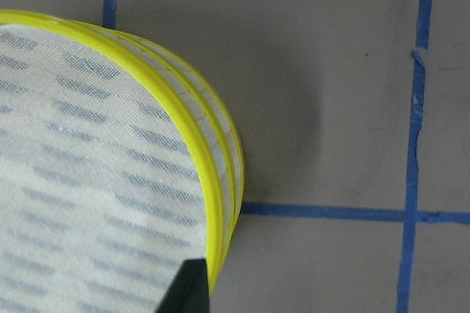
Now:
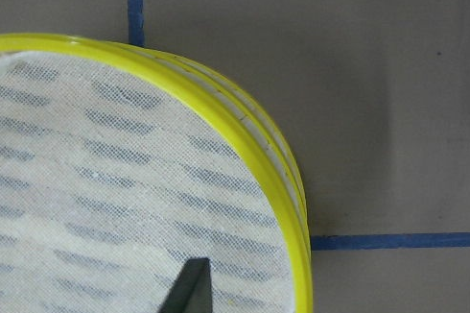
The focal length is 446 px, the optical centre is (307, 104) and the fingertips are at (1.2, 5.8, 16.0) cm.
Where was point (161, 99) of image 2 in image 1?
[118, 71]
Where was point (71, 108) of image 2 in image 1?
[45, 73]
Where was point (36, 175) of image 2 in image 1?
[12, 125]
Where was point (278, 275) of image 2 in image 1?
[203, 221]
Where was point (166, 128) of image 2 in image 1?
[121, 95]
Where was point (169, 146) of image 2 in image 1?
[122, 110]
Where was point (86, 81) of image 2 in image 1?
[59, 52]
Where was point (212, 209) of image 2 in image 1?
[153, 164]
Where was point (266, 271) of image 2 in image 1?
[193, 217]
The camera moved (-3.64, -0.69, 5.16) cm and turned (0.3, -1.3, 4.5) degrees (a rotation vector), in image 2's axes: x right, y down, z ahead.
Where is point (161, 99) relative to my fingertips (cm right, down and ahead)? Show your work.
Same point in image 1: (118, 71)
Lens distortion: small
Without the rotation = (118, 71) rotated by (-0.3, 1.3, -4.5) degrees = (128, 88)
Parallax in x = 128 − 161 = -33 px
Pixels from centre = 128 − 307 = -179 px
Depth = (focal length × move right − pixels from centre × move ahead) ÷ parallax = (446 × (-3.64) − (-179) × 5.16) ÷ (-33) = (-1623.44 − (-923.64)) ÷ (-33) = -699.8 ÷ (-33) = 21.2 cm
Right of the camera = (x − centre x) × depth ÷ focal length = (161 − 307) × 21.2 ÷ 446 = -6.9 cm
Down from the camera = (y − centre y) × depth ÷ focal length = (99 − 104) × 21.2 ÷ 446 = -0.2 cm
From the fingertips = (right, down, depth) − fingertips = (-6.9, -0.2, 21.2) − (1.2, 5.8, 16.0) = (-8.1, -6.0, 5.2) cm
Between the fingers? no
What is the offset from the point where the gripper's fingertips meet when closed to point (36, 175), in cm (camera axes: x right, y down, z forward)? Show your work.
Same point in image 1: (12, 125)
Lens distortion: small
Without the rotation = (12, 125) rotated by (-0.3, 1.3, -4.5) degrees = (29, 149)
Parallax in y = 149 − 175 = -26 px
Pixels from centre = 149 − 104 = 45 px
Depth = (focal length × move down − pixels from centre × move ahead) ÷ parallax = (446 × (-0.69) − 45 × 5.16) ÷ (-26) = (-307.74 − 232.2) ÷ (-26) = -539.94 ÷ (-26) = 20.8 cm
Right of the camera = (x − centre x) × depth ÷ focal length = (36 − 307) × 20.8 ÷ 446 = -12.6 cm
Down from the camera = (y − centre y) × depth ÷ focal length = (175 − 104) × 20.8 ÷ 446 = 3.3 cm
From the fingertips = (right, down, depth) − fingertips = (-12.6, 3.3, 20.8) − (1.2, 5.8, 16.0) = (-13.8, -2.5, 4.8) cm
Between the fingers? no
